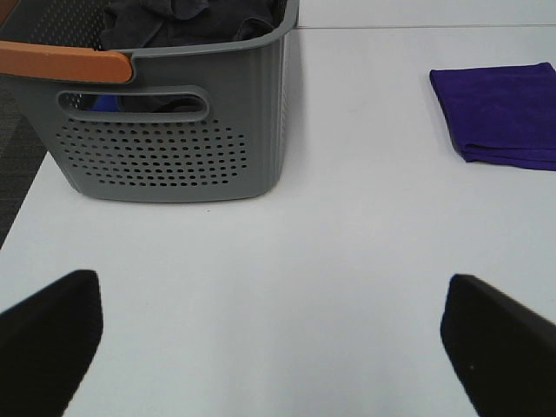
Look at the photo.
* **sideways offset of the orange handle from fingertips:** left by 14.9 centimetres
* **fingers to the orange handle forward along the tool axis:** 22.5 centimetres
